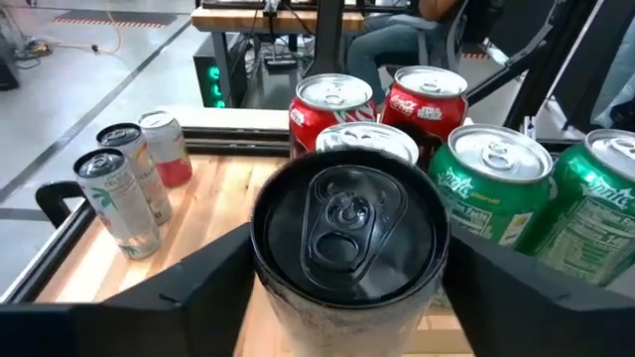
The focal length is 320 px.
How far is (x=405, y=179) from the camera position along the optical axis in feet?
0.33

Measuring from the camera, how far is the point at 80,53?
3168 millimetres

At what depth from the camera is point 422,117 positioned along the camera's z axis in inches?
9.18

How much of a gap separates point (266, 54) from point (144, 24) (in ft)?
7.36

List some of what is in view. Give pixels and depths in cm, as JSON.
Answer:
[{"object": "black-topped can", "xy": [347, 247], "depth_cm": 8.7}]

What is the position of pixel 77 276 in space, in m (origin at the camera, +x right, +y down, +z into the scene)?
(-0.329, 0.129, 0.432)

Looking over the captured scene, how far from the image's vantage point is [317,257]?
8.5cm

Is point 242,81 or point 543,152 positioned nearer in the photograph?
point 543,152

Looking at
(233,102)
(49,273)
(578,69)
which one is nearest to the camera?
(49,273)

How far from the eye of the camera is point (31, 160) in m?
1.96

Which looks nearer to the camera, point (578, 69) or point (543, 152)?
point (543, 152)

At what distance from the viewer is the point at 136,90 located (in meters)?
2.64

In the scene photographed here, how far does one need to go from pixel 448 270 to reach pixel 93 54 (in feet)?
13.22

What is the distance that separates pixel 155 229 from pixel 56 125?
2.46 meters

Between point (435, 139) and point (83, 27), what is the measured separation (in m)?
4.78

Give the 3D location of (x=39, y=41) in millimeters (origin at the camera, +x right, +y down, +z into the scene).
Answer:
(-2774, -1387, 3151)

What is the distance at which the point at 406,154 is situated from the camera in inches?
6.72

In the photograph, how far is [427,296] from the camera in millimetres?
84
